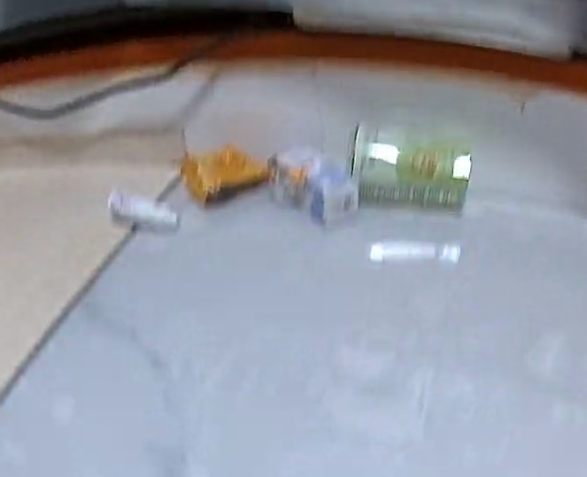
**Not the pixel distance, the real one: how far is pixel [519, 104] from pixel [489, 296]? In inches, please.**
8.1

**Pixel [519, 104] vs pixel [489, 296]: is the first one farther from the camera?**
yes

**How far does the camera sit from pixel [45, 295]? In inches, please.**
17.9

